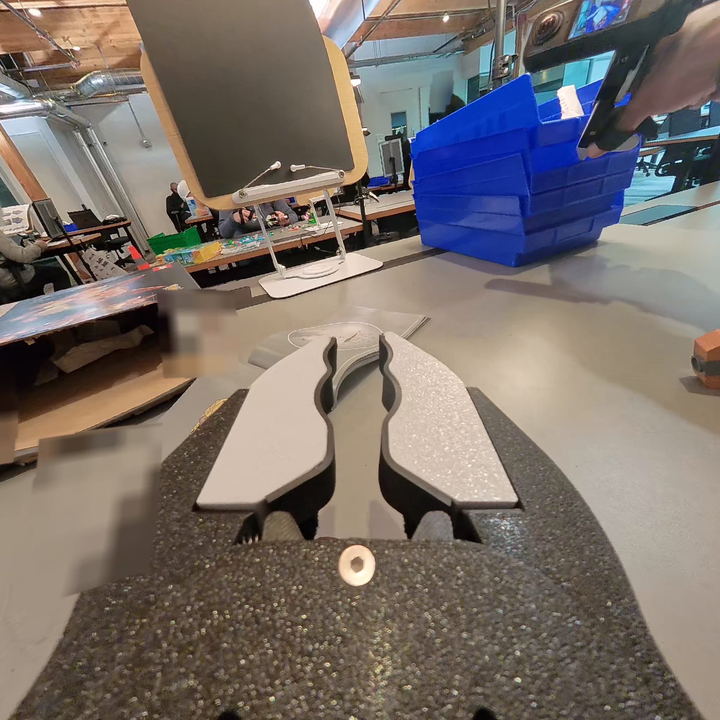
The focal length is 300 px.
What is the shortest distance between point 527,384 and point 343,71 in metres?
0.65

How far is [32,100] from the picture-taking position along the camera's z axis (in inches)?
174.37

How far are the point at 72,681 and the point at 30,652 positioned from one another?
18.9cm

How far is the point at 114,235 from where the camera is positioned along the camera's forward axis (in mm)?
4836

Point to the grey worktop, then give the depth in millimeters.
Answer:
(545, 428), 209 millimeters

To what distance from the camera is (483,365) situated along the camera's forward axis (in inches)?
10.98

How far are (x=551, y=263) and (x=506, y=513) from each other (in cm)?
51.4

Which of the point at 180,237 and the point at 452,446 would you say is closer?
the point at 452,446

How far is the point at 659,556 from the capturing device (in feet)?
0.46

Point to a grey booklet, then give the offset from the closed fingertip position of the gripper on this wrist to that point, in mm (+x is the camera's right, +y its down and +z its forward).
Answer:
[350,331], offset (-10, -25, 220)

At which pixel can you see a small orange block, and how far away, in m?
(707,366), 0.208 m

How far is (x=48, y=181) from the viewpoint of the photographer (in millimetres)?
4942

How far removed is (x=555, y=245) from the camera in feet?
1.53

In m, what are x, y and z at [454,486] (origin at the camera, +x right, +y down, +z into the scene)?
(0.021, 0.028, 0.066)

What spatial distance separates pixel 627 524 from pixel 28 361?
0.66 meters

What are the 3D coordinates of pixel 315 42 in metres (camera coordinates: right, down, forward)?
(-0.078, -0.556, 0.530)

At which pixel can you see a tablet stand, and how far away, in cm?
[311,269], 60.9 cm

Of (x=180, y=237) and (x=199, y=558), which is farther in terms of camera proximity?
(x=180, y=237)

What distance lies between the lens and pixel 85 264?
322.4 cm

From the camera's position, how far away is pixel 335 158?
0.57 meters

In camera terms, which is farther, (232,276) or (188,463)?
(232,276)
